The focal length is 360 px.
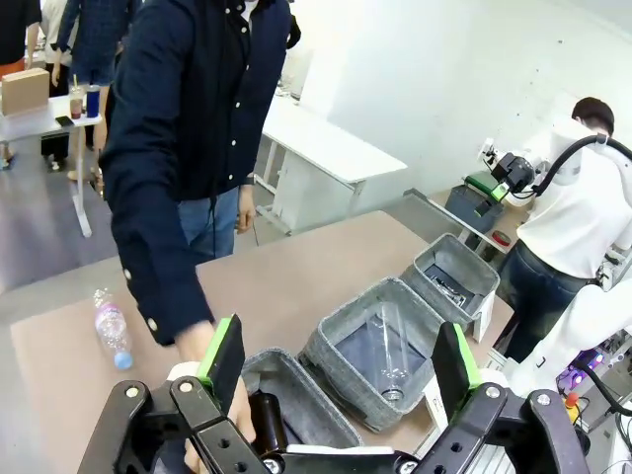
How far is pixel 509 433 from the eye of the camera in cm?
8.6

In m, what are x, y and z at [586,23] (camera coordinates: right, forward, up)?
(2.456, 2.117, 1.993)

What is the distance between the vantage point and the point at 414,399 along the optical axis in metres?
0.624

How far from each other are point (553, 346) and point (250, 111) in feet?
3.098

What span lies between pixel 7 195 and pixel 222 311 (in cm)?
250.5

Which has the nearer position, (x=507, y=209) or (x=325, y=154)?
(x=325, y=154)

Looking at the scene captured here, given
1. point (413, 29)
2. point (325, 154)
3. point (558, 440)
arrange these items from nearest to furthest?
point (558, 440) → point (325, 154) → point (413, 29)

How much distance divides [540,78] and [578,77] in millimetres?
386

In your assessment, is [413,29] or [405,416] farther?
[413,29]

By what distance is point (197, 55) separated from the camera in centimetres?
53.8

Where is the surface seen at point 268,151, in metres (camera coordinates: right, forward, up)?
(-0.405, 2.925, 0.759)

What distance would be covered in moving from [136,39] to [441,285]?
94.9cm

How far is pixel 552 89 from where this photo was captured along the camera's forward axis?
2.597m

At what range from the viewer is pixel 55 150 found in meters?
2.358

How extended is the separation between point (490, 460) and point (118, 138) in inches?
40.34

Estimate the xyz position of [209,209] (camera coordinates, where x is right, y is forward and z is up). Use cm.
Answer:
(-26.3, 85.8, 8.0)

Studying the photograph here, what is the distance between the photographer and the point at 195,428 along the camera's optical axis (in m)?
0.080

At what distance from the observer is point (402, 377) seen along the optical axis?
0.689 metres

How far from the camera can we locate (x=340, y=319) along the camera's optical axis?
681mm

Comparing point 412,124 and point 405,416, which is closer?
point 405,416

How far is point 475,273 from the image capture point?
1.022 metres

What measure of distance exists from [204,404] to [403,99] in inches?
123.19

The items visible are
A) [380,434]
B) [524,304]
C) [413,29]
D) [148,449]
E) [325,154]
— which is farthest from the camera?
[413,29]
